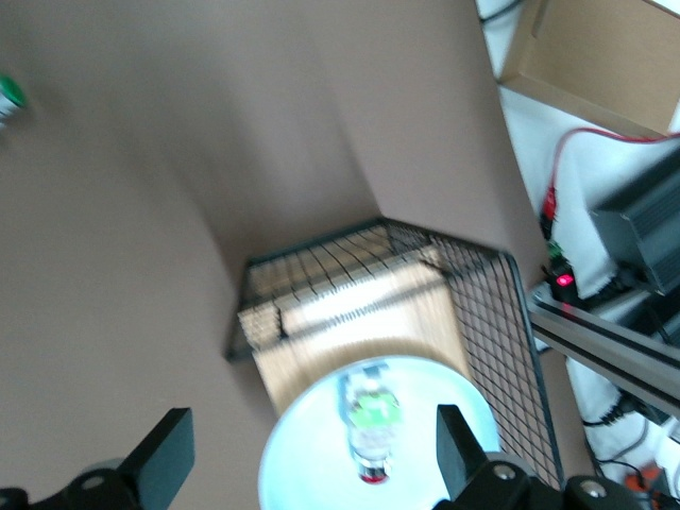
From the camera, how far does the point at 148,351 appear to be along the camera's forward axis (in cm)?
43.4

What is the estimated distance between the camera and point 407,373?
300 millimetres

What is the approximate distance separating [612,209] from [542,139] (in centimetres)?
11.4

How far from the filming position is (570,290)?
0.498 meters

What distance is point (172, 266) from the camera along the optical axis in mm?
423

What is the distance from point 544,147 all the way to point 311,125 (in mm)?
273

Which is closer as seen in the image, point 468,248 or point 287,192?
point 468,248

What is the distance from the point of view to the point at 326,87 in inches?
16.44

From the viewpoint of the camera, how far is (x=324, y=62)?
413 mm

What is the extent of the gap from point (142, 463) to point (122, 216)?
0.350 metres

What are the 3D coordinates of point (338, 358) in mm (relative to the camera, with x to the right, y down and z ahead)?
(-4, 73, 305)

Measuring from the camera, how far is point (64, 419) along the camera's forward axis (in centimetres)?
43.2

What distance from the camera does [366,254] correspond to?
40.8 centimetres

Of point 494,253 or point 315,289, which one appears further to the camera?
point 315,289

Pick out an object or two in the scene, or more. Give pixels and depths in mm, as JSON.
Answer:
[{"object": "red button", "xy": [372, 423], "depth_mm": 286}, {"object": "plate", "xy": [308, 480], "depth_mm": 309}]

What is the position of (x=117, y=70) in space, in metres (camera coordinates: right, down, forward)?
(-0.212, -0.177, 0.383)

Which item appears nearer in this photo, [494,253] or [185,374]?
[494,253]

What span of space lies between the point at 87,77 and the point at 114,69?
0.025m
